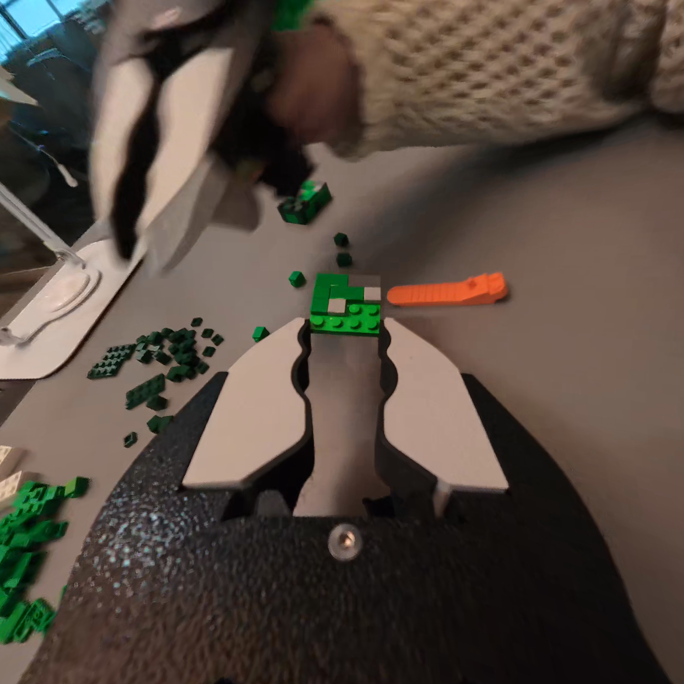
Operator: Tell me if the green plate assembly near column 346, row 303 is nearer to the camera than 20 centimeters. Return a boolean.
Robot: true
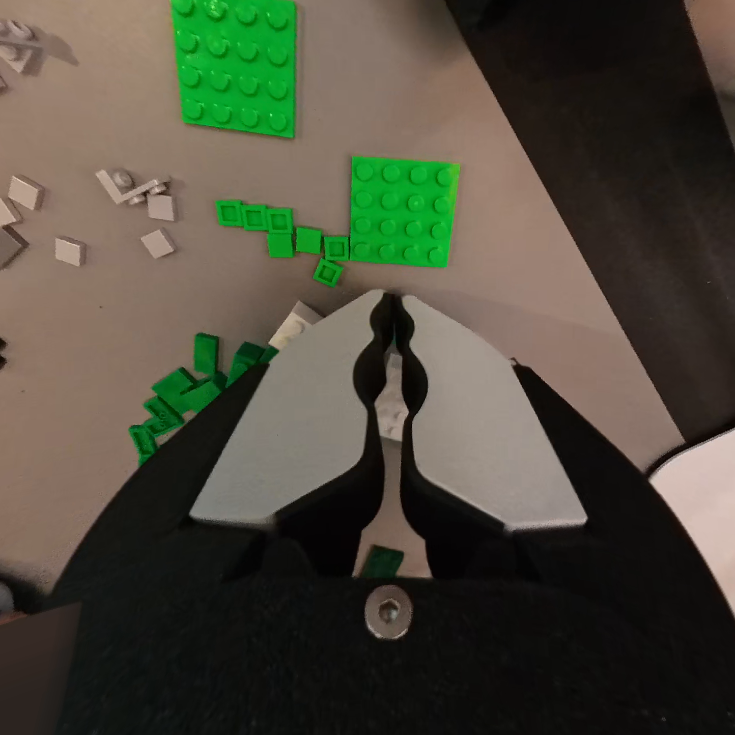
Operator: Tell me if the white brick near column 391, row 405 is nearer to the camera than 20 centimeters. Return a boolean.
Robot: true
